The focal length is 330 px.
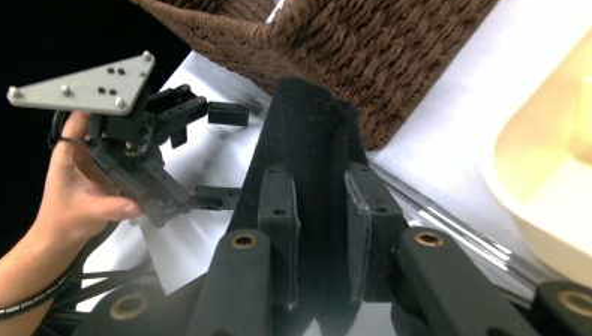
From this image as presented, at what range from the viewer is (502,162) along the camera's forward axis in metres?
0.120

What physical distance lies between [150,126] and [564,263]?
27.5 cm

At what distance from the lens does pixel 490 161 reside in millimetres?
109

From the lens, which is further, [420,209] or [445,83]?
[445,83]

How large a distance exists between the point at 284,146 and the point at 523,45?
185mm

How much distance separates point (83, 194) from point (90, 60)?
1.306 feet

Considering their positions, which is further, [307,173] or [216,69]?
[216,69]

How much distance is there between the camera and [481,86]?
8.11 inches

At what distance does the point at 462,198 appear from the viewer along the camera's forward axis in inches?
7.21

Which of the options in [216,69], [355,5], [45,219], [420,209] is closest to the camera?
[355,5]

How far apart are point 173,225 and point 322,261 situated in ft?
0.853

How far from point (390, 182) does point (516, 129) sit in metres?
0.097

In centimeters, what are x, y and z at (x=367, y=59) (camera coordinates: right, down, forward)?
(4.1, -6.2, 18.6)

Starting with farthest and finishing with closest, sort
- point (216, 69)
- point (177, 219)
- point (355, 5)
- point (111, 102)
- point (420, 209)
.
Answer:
point (216, 69)
point (177, 219)
point (111, 102)
point (420, 209)
point (355, 5)

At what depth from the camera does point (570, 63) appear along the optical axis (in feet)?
0.381

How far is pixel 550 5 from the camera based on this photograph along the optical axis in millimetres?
204

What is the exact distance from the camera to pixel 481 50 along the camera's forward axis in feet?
0.712

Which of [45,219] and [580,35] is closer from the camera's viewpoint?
[580,35]

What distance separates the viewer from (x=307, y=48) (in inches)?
6.31

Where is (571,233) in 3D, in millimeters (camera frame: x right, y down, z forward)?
(124, 29, 149)

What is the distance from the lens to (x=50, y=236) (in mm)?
269

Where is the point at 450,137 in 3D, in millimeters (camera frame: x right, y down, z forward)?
(95, -19, 203)

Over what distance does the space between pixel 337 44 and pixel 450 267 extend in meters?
0.133
